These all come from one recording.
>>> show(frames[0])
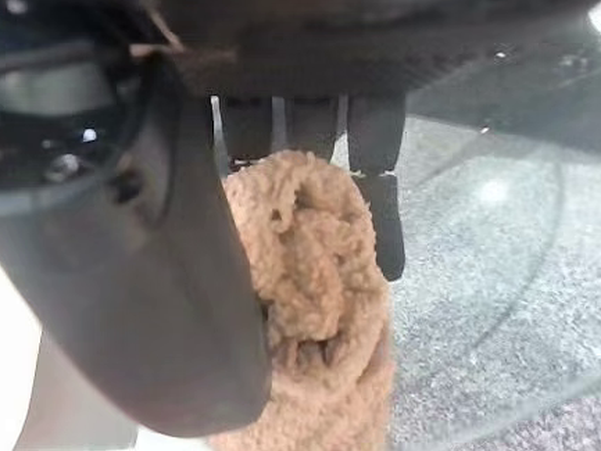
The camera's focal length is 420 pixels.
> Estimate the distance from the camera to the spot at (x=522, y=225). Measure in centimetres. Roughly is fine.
Around 49cm.
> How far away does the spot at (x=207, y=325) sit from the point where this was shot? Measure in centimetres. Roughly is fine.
7cm.
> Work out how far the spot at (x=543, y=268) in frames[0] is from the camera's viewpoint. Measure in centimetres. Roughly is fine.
The camera is 47cm from the spot at (x=543, y=268) in frames[0].
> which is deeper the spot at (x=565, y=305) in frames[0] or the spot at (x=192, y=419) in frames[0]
It would be the spot at (x=565, y=305) in frames[0].
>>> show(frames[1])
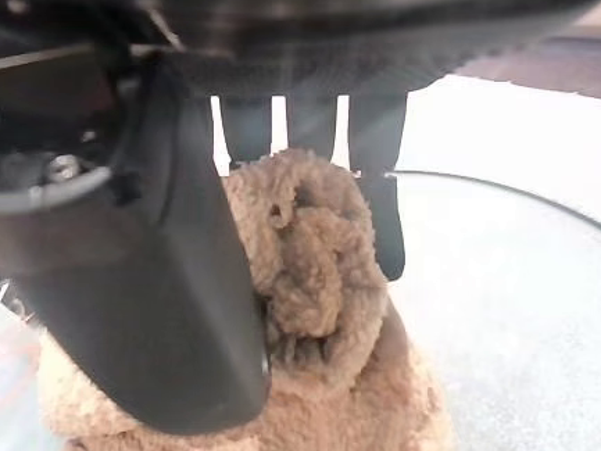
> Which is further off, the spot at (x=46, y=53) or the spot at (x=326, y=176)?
It's the spot at (x=326, y=176).
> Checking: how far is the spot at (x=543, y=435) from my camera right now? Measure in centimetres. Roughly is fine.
The camera is 45cm from the spot at (x=543, y=435).
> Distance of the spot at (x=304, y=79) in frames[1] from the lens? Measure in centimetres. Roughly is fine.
Roughly 7cm.
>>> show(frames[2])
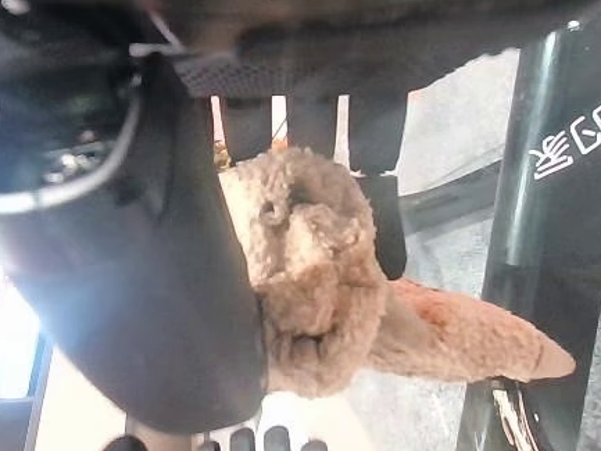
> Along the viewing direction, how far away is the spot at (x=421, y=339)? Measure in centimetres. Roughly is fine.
Depth: 13cm.
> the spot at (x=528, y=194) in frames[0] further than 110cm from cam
no
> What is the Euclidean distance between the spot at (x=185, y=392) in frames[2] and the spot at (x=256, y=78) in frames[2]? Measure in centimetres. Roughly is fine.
Best guess: 6cm.
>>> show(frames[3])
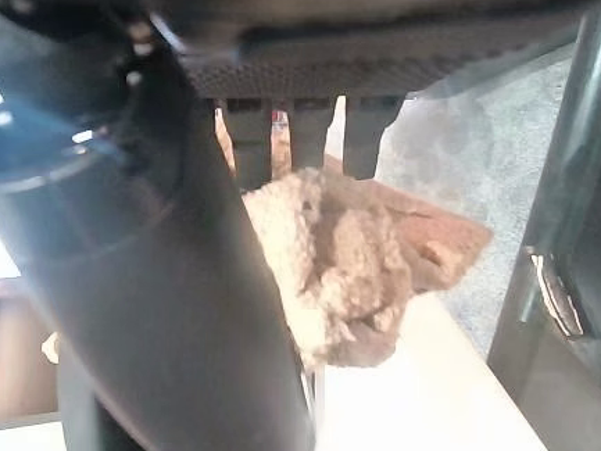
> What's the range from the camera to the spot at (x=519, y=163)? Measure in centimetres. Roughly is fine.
It's roughly 73cm from the lens.
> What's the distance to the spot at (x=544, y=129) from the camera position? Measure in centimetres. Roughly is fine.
Somewhere near 69cm.
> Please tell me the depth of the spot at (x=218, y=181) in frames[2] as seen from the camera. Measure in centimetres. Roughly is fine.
7cm or so.
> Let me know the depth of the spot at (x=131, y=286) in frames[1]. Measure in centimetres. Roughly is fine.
Roughly 6cm from the viewpoint.
